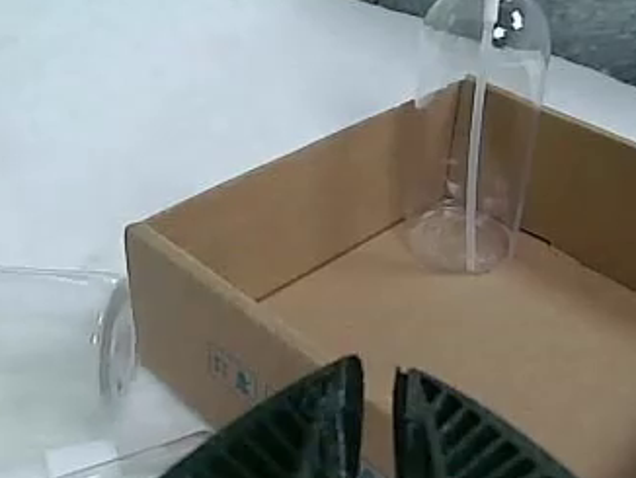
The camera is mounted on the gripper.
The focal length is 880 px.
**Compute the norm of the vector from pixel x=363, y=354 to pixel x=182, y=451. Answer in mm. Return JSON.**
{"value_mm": 64}

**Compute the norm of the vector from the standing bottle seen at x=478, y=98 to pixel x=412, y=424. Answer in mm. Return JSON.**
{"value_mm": 175}

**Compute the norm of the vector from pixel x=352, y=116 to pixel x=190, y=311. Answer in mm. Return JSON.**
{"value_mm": 203}

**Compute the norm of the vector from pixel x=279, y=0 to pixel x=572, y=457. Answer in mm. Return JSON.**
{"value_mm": 362}

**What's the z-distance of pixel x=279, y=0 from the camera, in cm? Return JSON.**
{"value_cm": 53.0}

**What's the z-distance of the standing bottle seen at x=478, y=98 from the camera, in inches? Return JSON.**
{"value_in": 10.9}

